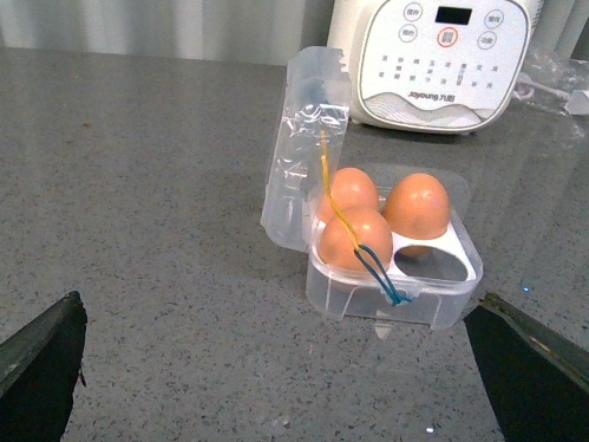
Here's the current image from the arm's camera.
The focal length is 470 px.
Query: Estimate the straight-line distance from the gripper tips to the egg seen at (372, 231). Tell me briefly.
Result: It measures 18.4 centimeters.
